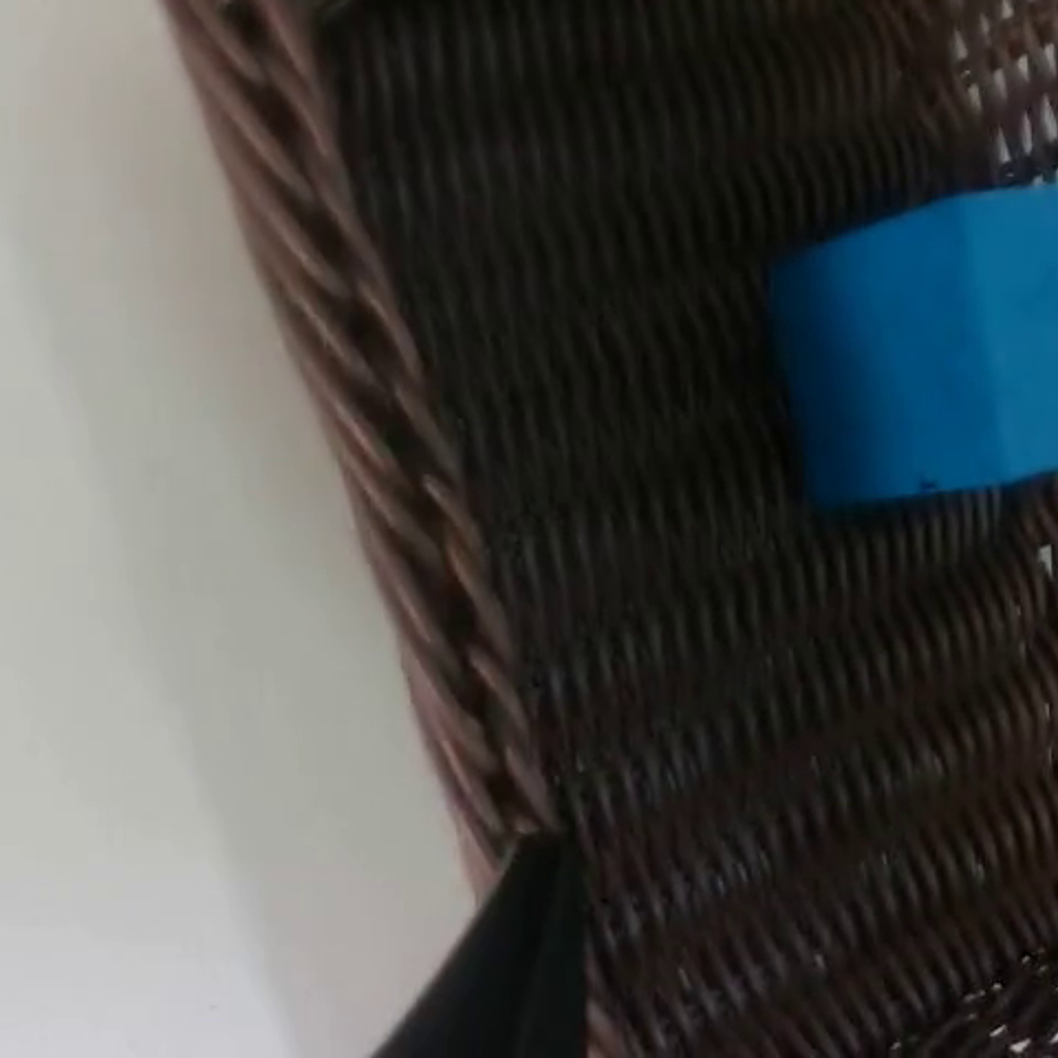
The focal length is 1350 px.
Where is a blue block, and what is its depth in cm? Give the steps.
Location: (966, 344)
Edges: (952, 197), (1014, 484)
Apparent span = sqrt((1014 - 952)^2 + (484 - 197)^2) = 294 px
Real span: about 4.9 cm
Distance = focal length * real span / apparent span = 1350 * 4.9 / 294 = 22.5 cm
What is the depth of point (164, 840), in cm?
23.2
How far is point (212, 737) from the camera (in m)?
0.237
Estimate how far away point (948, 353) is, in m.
0.231
